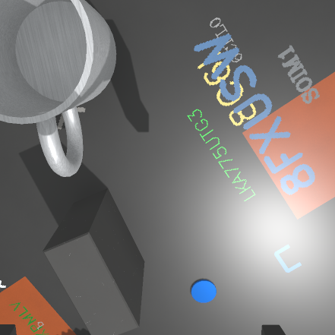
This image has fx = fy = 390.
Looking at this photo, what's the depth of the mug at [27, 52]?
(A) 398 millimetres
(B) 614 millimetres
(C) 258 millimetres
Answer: C
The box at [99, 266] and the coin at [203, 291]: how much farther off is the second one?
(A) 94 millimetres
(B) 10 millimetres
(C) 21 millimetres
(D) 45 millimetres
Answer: A
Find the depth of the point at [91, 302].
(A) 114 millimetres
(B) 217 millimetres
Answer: B
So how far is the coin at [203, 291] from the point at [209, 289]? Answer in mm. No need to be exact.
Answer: 4 millimetres
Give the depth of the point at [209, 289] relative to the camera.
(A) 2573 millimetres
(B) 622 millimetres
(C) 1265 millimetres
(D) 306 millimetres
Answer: D
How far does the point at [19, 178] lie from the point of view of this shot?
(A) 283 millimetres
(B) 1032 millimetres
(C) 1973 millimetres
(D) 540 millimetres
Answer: A
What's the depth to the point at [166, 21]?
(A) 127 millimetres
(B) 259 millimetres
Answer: B
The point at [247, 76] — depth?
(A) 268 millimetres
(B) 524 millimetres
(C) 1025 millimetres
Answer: A
